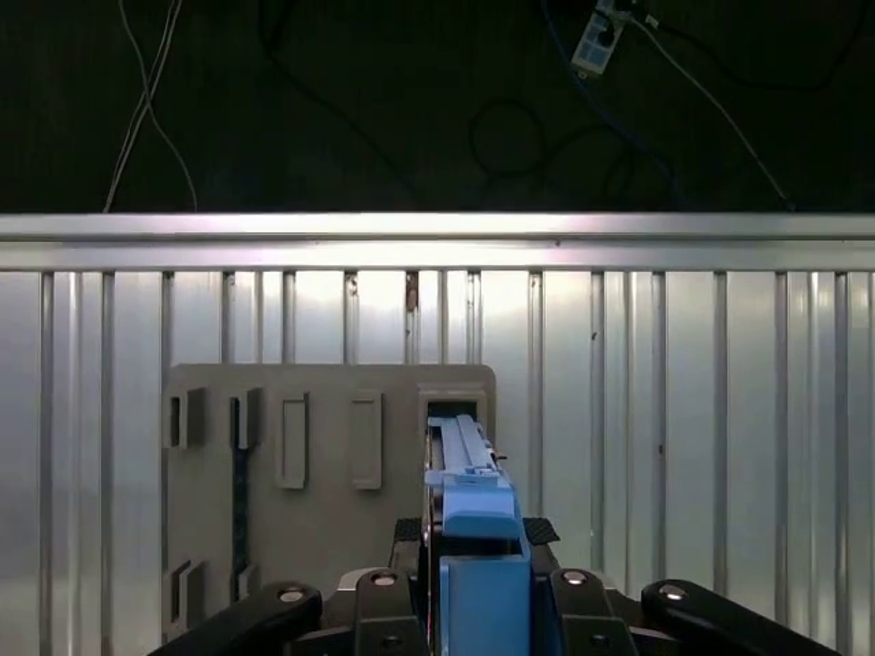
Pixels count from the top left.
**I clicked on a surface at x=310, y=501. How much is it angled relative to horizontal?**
1 deg

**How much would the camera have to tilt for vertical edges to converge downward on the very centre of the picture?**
2 deg

